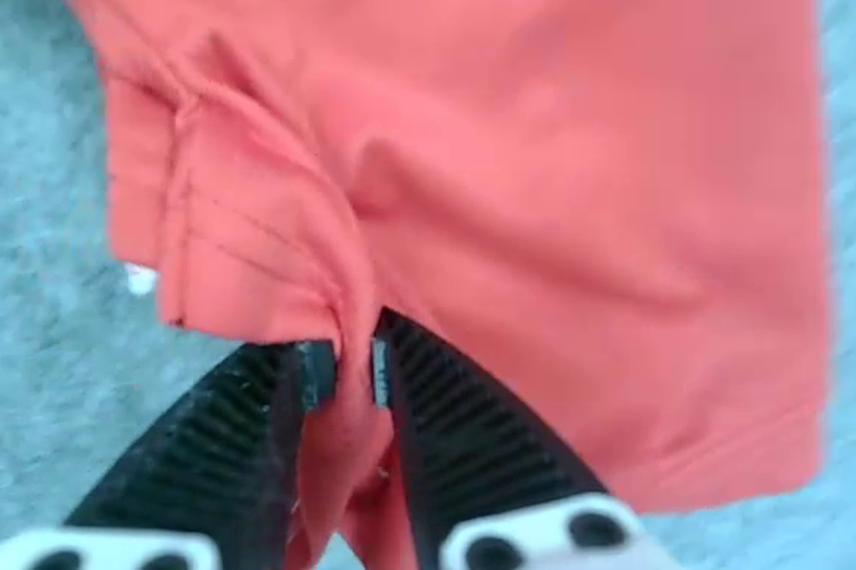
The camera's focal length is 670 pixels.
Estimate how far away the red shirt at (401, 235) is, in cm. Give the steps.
Physical size ≈ 17.0 cm
Edge pixels: (111, 235), (824, 235)
Size in pixels = 824 − 111 = 713 px
Depth = focal length × physical size ÷ size in pixels = 670 × 17.0 ÷ 713 = 16.0 cm
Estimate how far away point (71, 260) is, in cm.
15.5
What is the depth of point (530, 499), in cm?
8.4
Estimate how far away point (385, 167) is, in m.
0.145
